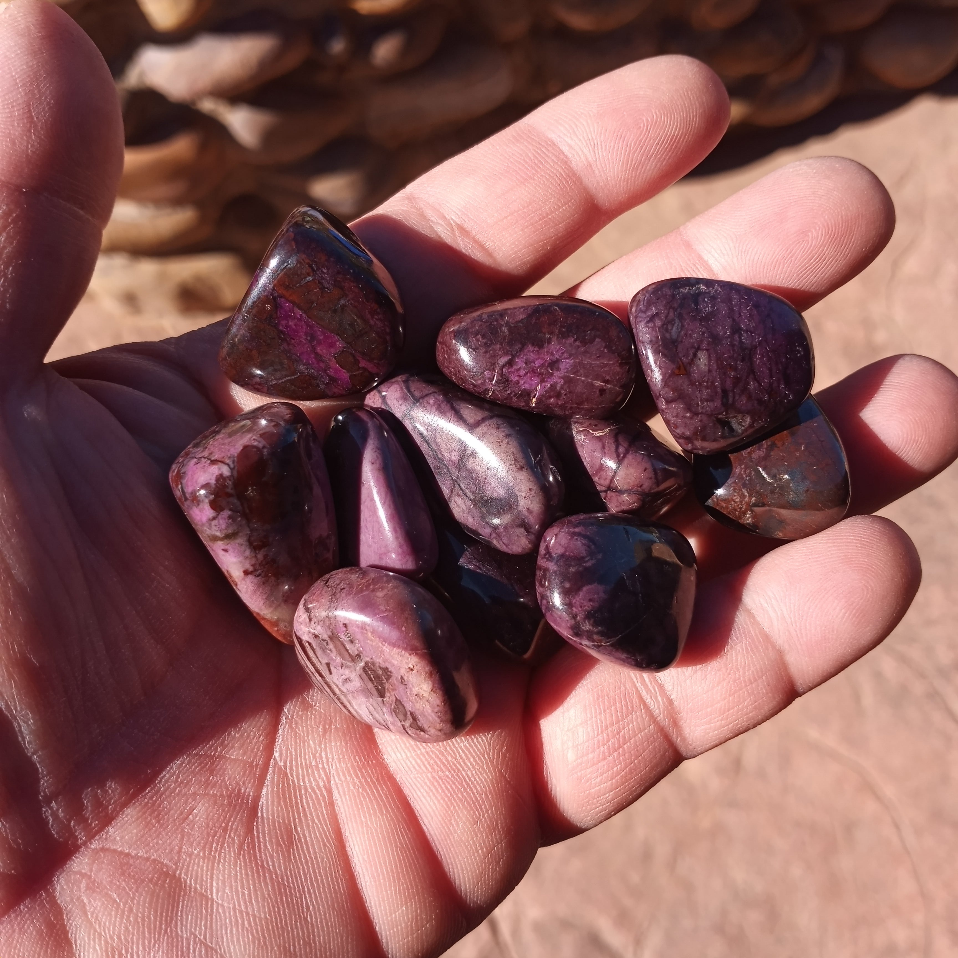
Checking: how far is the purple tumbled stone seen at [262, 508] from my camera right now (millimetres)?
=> Relative to the camera, the purple tumbled stone seen at [262, 508] sits at a depth of 203 mm.
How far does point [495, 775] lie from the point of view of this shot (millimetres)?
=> Looking through the camera, point [495, 775] is about 208 mm away.
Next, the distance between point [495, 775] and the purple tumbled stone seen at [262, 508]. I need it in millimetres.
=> Between point [495, 775] and the purple tumbled stone seen at [262, 508], the distance is 53 mm.
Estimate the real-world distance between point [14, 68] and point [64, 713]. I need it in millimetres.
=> The distance separating point [14, 68] and point [64, 713] is roughly 91 mm.
